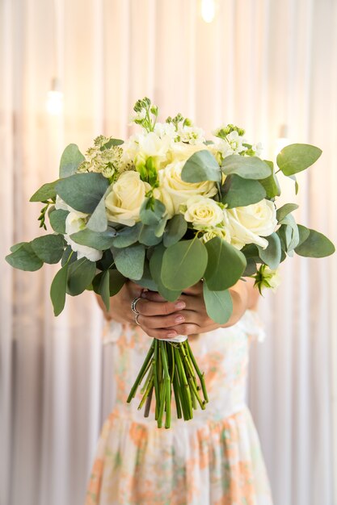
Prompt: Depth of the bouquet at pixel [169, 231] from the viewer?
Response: 1.067 metres.

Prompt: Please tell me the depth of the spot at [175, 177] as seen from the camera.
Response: 1.056 metres.

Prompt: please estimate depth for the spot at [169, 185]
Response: 1.057 metres.

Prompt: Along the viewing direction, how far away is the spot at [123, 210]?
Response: 1.054 metres.

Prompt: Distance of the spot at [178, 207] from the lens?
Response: 1.069 metres.

